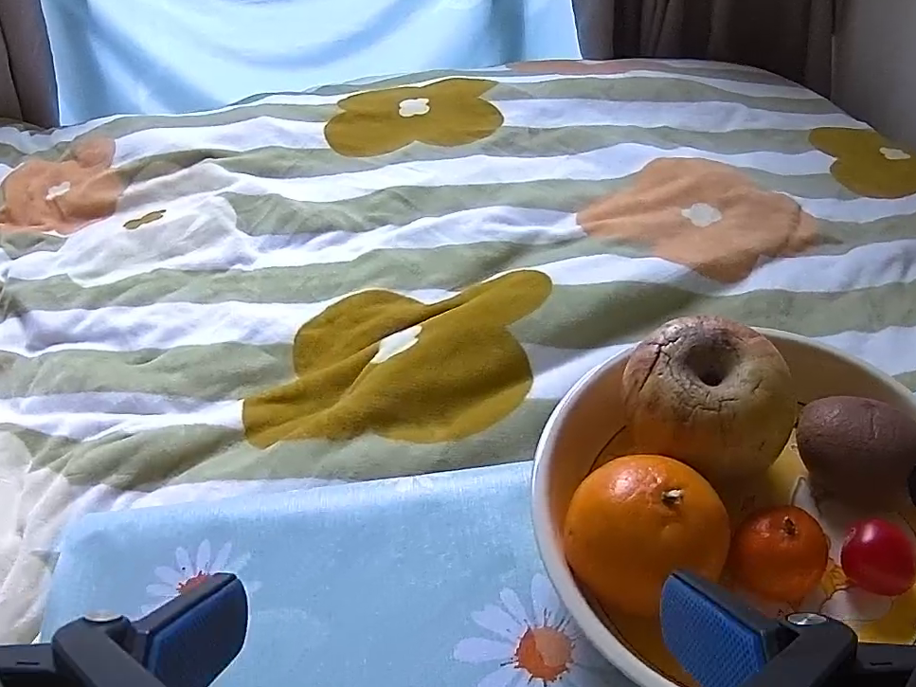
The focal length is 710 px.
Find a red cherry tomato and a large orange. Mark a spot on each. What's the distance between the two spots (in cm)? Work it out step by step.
Red cherry tomato: pixel (877, 557), depth ≈ 23.5 cm
Large orange: pixel (645, 518), depth ≈ 22.8 cm
Offset in the image plane ≈ 10.3 cm
Depth offset = 23.5 − 22.8 = 0.7 cm
Total distance = √(offset in the image plane² + depth offset²) = √(10.3² + 0.7²) = 10.3 cm
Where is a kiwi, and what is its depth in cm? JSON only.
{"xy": [861, 445], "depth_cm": 26.2}
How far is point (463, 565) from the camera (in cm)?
28.4
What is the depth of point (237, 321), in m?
0.711
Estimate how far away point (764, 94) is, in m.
1.052
